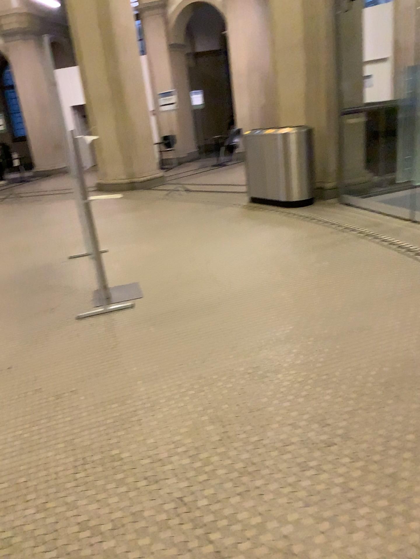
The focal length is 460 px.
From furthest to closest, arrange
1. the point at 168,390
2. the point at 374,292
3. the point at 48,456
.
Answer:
the point at 374,292, the point at 168,390, the point at 48,456

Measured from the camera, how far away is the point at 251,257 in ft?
14.6

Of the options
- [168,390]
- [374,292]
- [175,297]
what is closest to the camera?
[168,390]

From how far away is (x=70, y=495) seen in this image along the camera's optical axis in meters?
1.84

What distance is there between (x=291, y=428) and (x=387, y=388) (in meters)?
0.56

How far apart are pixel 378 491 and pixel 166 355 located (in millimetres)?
1472

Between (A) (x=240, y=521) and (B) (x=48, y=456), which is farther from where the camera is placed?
(B) (x=48, y=456)

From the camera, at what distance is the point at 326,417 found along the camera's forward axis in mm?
2117

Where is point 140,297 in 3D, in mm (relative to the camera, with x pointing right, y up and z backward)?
(-563, -193, -3791)

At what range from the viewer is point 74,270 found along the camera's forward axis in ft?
15.5

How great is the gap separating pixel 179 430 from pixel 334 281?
6.56 feet

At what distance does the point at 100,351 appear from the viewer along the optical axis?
2.98 m

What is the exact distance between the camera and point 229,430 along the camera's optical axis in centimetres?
210

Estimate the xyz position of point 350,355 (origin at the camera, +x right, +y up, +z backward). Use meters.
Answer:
(0.79, -0.46, -2.59)

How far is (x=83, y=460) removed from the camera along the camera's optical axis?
6.63ft

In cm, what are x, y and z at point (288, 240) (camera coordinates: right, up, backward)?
(84, 35, -487)

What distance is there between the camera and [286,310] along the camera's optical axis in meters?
3.26

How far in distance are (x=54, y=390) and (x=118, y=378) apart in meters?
0.35

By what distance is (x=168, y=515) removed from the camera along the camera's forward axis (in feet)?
5.58

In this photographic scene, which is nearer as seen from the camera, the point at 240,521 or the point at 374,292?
the point at 240,521

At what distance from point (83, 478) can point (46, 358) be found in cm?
120

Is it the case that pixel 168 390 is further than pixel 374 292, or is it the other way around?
pixel 374 292

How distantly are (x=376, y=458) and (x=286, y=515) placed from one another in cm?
46
